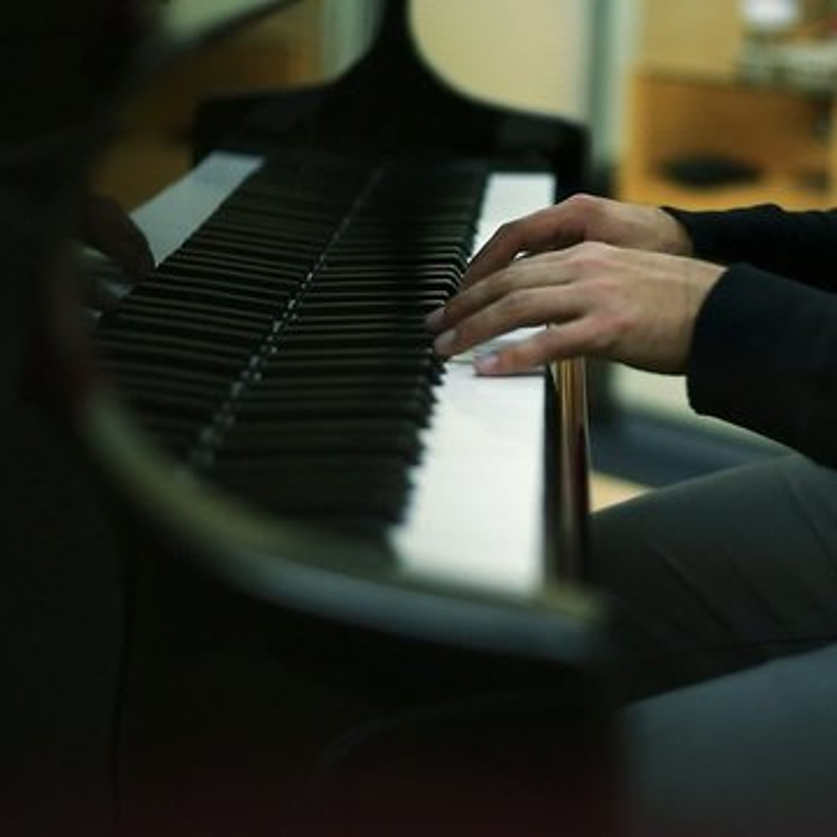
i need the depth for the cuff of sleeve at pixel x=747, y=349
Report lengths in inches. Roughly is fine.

67

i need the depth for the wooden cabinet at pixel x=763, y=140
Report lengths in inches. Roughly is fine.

168

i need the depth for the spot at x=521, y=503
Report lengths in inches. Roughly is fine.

64

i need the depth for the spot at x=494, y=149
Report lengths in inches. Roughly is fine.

100

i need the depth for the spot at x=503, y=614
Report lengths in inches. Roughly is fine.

58

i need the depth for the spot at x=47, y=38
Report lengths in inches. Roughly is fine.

77

